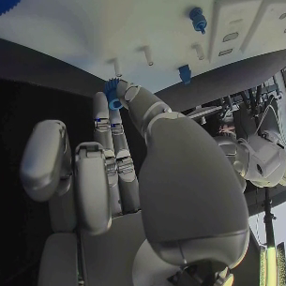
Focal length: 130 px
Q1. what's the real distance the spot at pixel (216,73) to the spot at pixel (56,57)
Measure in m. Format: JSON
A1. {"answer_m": 0.314}

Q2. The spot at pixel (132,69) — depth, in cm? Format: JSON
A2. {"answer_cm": 17.7}

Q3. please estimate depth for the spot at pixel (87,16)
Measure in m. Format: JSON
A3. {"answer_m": 0.078}

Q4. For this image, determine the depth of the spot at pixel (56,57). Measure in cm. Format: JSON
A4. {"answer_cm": 10.5}

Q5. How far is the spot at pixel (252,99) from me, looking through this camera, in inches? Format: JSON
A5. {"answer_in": 23.2}

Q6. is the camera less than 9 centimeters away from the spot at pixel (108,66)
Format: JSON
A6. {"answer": false}

